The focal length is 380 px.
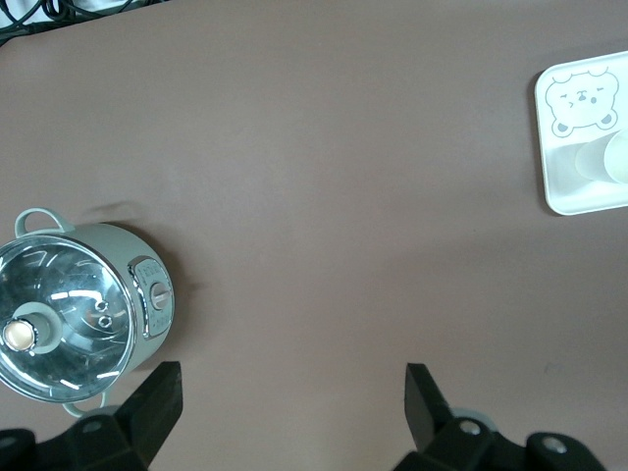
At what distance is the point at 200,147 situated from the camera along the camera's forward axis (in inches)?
23.94

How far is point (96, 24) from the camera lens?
23.42 inches

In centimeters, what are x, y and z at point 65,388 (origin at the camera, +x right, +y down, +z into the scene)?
(-36.5, 21.5, 54.6)

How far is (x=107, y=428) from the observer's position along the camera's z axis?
105 millimetres

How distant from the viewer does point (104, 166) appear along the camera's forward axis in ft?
2.04

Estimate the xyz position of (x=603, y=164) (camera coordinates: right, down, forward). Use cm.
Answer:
(38.1, -10.0, 50.0)

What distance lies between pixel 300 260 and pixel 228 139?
225 millimetres

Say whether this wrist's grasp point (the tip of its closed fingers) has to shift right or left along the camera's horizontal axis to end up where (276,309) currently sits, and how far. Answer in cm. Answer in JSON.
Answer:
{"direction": "left", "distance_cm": 5.8}

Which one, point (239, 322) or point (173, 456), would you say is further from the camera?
point (173, 456)

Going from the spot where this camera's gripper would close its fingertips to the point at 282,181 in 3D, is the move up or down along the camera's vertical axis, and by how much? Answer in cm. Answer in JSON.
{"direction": "up", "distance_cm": 15.6}

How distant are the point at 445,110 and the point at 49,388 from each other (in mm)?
713

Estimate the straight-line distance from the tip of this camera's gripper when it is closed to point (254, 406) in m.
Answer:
0.55

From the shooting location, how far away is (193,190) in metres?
0.62

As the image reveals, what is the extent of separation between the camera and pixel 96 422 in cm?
10.5

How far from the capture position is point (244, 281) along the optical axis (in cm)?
63.1

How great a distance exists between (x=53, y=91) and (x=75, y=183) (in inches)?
5.86

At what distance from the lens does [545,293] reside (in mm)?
599

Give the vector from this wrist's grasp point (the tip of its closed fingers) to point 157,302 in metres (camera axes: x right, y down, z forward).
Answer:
(-0.221, 0.029, 0.386)

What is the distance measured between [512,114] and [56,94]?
28.43 inches

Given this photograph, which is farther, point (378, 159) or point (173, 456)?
point (173, 456)

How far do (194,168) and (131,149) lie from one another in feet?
0.36

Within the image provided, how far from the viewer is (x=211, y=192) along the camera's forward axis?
24.25 inches

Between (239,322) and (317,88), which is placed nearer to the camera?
(317,88)

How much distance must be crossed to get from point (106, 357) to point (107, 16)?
53.2 centimetres

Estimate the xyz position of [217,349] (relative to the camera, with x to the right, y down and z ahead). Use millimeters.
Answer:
(-171, 188, 650)
